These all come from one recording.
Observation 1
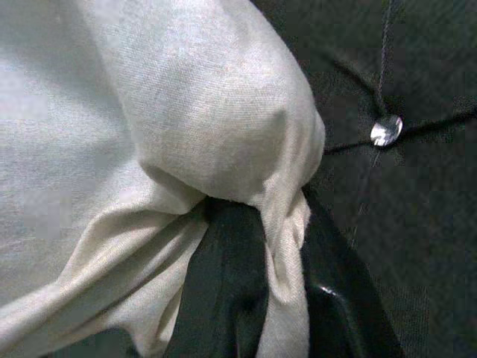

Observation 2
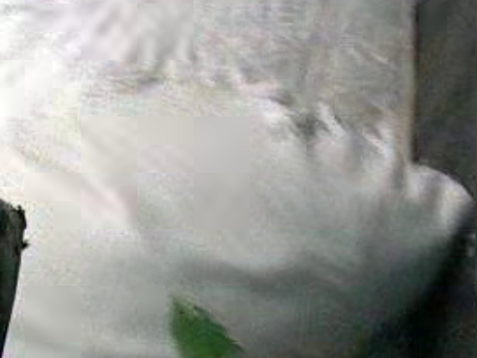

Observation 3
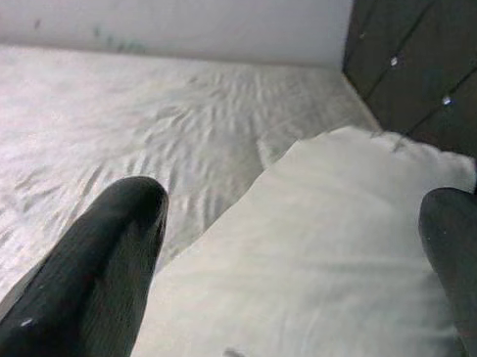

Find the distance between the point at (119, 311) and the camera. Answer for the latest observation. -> 7.7 cm
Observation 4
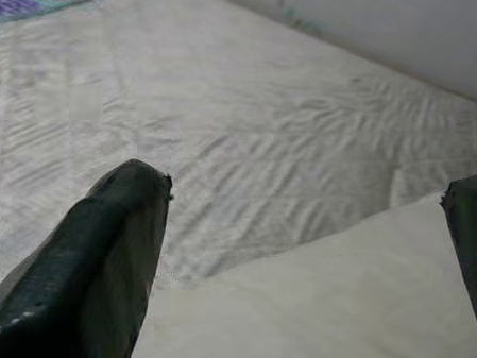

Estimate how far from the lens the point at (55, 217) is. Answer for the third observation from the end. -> 40.0 cm
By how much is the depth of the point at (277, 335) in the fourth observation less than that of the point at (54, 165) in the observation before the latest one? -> 42.1 cm
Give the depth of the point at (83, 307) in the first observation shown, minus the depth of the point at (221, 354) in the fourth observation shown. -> -26.8 cm
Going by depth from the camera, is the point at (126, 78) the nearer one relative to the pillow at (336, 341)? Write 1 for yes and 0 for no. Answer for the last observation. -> 0
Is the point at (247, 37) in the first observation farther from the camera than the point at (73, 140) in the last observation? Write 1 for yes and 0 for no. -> 0
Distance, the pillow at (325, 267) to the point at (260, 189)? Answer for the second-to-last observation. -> 18.3 cm
